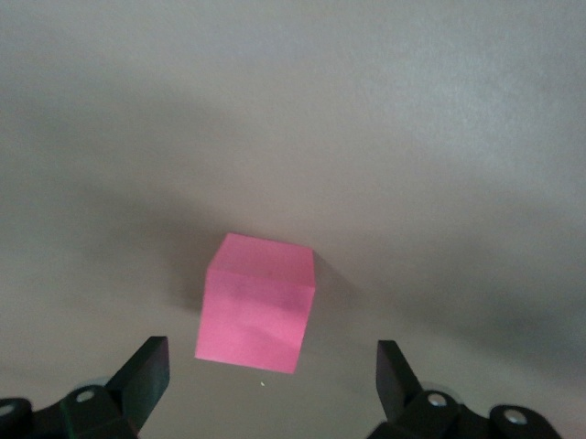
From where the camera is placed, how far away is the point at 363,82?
21.0 cm

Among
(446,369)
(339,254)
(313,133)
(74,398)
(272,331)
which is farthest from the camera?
(446,369)

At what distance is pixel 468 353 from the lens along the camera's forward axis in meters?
0.27

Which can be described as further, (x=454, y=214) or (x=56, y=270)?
(x=56, y=270)

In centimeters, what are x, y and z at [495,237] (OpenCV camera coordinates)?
(13.6, 0.9, 23.9)

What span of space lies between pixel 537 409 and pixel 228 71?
346mm

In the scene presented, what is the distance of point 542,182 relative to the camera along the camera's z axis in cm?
22.6

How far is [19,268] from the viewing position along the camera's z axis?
258 mm

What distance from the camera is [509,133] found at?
0.22 m

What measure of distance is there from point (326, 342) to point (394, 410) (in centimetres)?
15.2

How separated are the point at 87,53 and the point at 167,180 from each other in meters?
0.09

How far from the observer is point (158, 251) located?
0.821ft

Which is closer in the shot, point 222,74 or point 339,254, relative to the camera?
point 222,74

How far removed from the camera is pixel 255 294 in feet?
0.62

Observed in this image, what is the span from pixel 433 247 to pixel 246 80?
164mm

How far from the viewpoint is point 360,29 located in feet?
0.66

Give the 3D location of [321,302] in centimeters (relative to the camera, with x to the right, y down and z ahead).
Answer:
(1.9, 5.8, 26.0)
